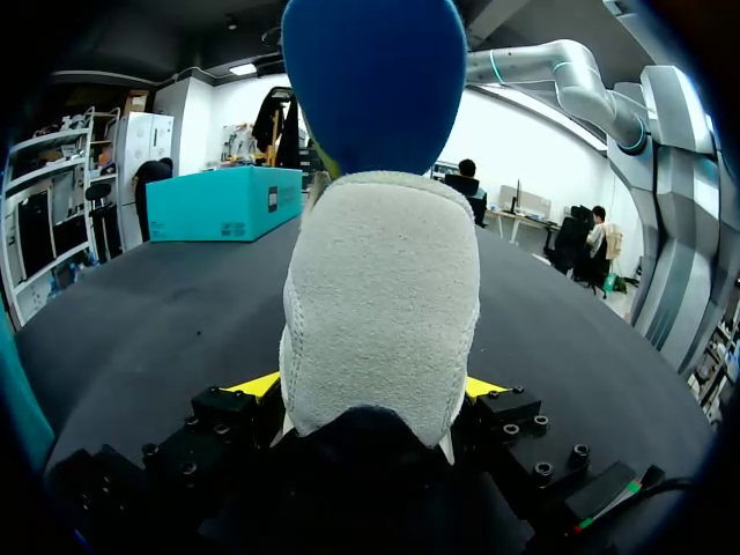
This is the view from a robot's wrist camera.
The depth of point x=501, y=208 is 9.2 feet.
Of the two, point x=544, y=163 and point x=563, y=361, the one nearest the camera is point x=563, y=361.
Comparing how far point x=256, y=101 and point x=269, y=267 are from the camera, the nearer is point x=269, y=267.
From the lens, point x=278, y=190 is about 1.6 feet away.
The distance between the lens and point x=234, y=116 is 8.1 feet.
